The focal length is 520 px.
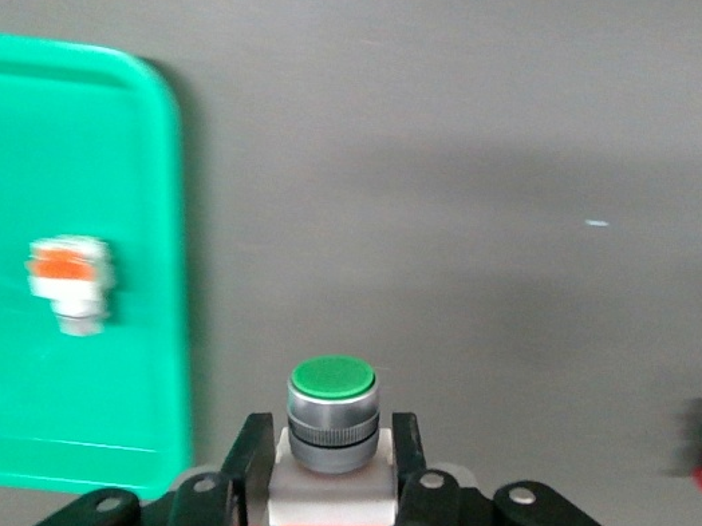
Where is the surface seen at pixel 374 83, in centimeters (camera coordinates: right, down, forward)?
(1.4, -10.7, 31.0)

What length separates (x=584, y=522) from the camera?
98 millimetres

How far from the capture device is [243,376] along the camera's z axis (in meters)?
0.394

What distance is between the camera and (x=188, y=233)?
0.352 m

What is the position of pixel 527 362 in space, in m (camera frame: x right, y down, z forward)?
(0.129, 0.073, 0.376)

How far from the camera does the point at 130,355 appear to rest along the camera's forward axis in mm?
390

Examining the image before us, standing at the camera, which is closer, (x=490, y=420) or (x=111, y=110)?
(x=111, y=110)

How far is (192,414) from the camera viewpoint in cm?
41.0

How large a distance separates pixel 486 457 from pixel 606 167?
24.0 centimetres

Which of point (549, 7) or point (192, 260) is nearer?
point (549, 7)

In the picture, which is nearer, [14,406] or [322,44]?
[322,44]

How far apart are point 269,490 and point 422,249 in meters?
0.226

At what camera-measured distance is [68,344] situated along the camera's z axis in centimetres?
39.0

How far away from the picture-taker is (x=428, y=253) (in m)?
0.348

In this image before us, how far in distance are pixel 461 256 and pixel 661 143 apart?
14.0cm

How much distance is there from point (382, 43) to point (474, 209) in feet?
0.382

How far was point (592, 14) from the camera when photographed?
28.9 cm

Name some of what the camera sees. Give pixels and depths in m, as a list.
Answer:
- green tray [134,118]: 0.323 m
- green button [331,419]: 0.137 m
